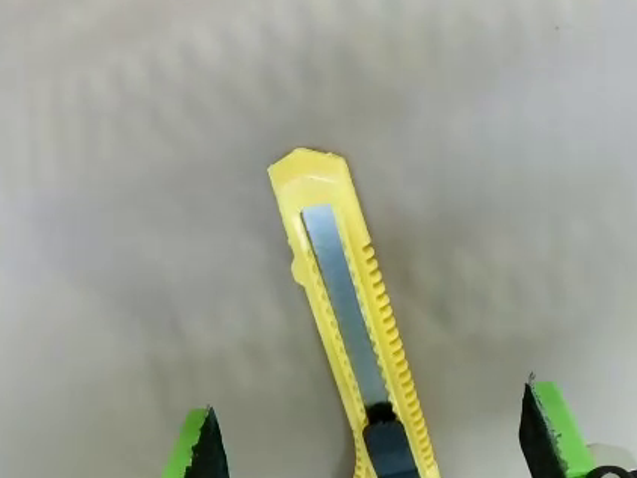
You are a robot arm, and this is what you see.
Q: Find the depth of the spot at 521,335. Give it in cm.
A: 17 centimetres
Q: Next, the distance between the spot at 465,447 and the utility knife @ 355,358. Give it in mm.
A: 59 millimetres
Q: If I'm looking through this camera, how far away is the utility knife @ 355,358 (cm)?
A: 17 centimetres
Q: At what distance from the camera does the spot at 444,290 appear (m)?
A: 0.17 metres
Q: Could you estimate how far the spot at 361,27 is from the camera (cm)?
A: 15 centimetres
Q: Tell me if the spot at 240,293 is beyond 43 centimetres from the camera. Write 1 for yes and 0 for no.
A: 0
